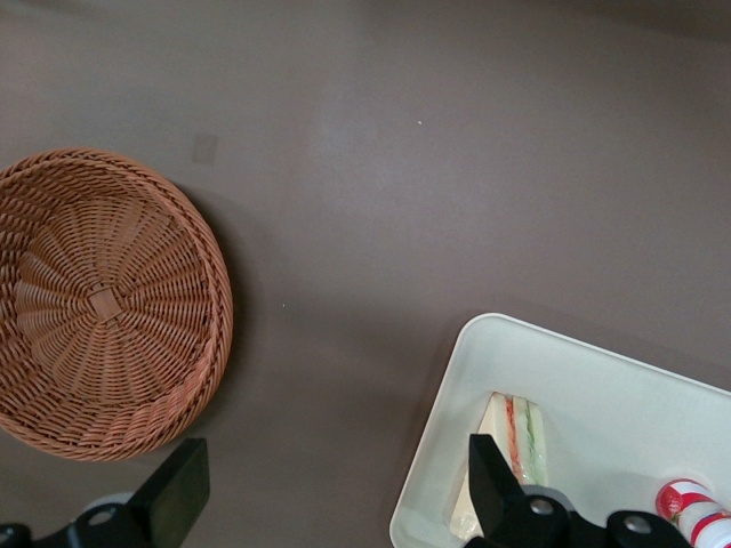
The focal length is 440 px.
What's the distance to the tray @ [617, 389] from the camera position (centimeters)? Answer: 41.7 centimeters
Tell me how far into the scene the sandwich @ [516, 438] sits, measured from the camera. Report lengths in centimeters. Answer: 39.9 centimeters
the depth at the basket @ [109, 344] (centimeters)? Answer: 45.0 centimeters
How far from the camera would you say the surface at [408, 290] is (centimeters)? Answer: 43.3 centimeters
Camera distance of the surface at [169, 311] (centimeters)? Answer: 44.3 centimeters
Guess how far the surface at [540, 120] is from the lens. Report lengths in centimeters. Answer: 41.0 centimeters
